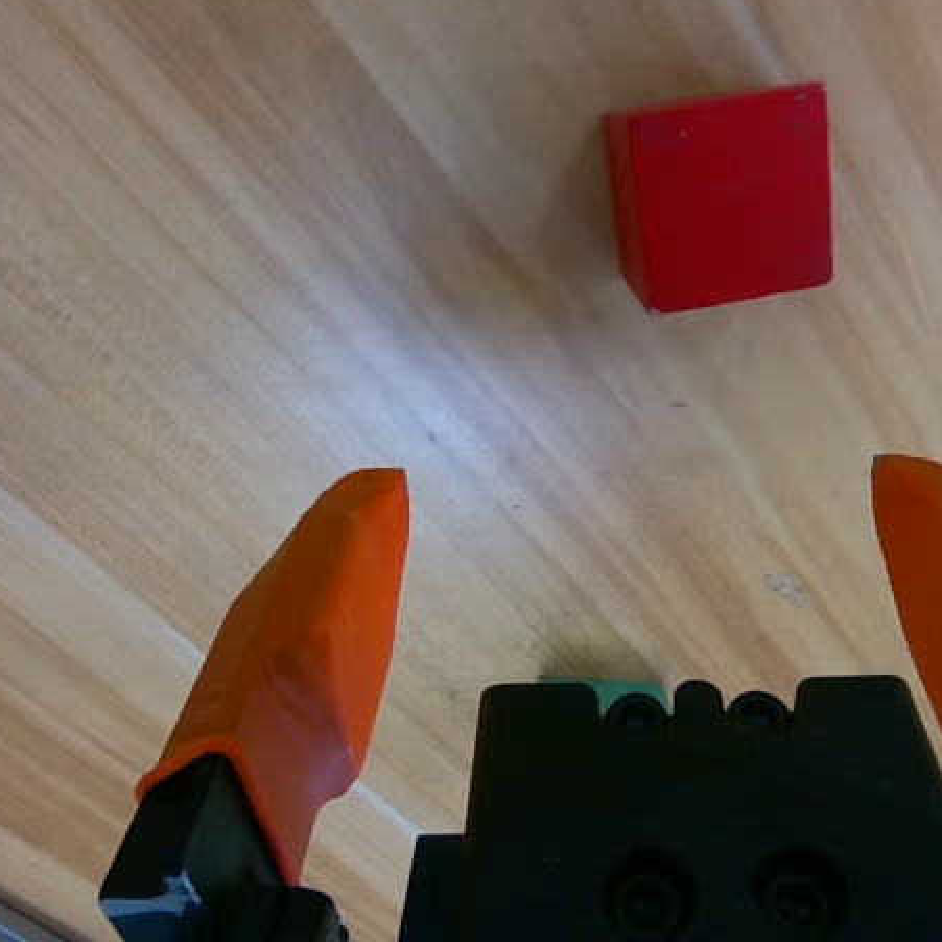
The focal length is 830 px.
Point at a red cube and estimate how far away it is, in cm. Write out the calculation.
Position in the image: (723, 195)
Edge pixels: (711, 96), (741, 301)
Apparent size = sqrt((741 - 711)^2 + (301 - 96)^2) = 207 px
True size: about 4.0 cm
Distance = focal length * true size / apparent size = 830 * 4.0 / 207 = 16.0 cm
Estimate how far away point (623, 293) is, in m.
0.209
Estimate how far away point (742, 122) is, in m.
0.158
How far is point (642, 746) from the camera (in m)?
0.073
